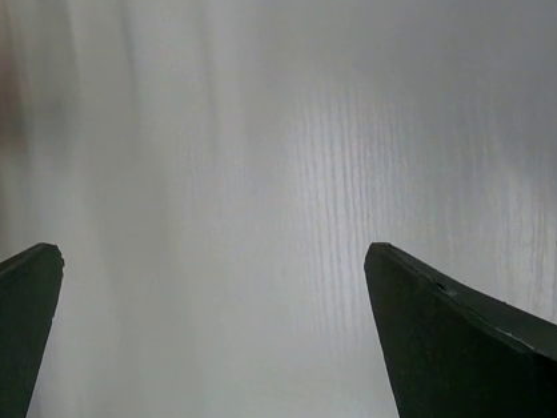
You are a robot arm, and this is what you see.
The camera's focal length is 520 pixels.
Input: What's the spatial distance between pixel <301, 21> and pixel <81, 141>? Measure in centimeters. Round it. Tell me briefly.
Output: Straight line: 21 cm.
Input: At what distance from the camera does pixel <215, 11> appear? Measure in centimeters. Round it. Tell me briefly.
Output: 27 cm, roughly.
Input: Tell me the distance between the camera and pixel <320, 75>. Measure in centimeters. Round it. Tell me briefly.
Output: It's roughly 24 cm from the lens.
Input: please estimate depth for pixel <301, 21>
Measure in centimeters. Round it. Tell me briefly.
Output: I'd estimate 24 cm.
Input: Need the closer of pixel <197, 1> and pixel <81, 141> to the camera. Tell me briefly.
Output: Pixel <197, 1> is closer.
Input: distance camera pixel <151, 312>
Measure in centimeters. Round it. Tell me briefly.
Output: Pixel <151, 312> sits about 37 cm away.
Input: What depth would a depth sensor at the camera report for pixel <415, 300>? Measure in centimeters. Round it. Tell me briefly.
Output: 12 cm from the camera.
Input: How far apart, point to point, are pixel <215, 11> and pixel <151, 312>? Measure in centimeters. Round it. Tell me briefly.
Output: Around 21 cm.
